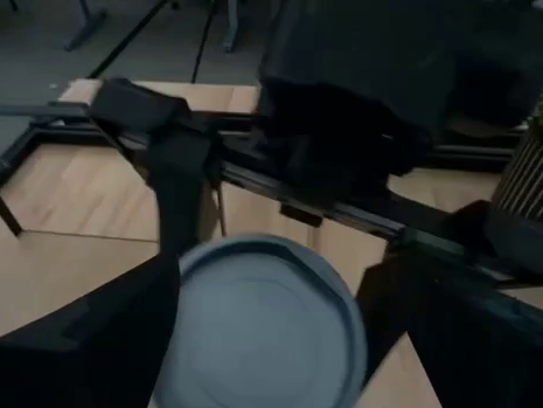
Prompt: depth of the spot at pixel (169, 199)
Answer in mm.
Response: Approximately 140 millimetres.

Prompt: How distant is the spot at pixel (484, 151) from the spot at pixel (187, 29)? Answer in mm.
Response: Close to 3204 millimetres.

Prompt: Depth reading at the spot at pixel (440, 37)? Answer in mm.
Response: Somewhere near 98 millimetres.

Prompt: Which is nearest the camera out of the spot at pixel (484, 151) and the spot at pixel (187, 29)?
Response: the spot at pixel (484, 151)

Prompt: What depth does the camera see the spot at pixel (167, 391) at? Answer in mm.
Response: Somewhere near 106 millimetres.

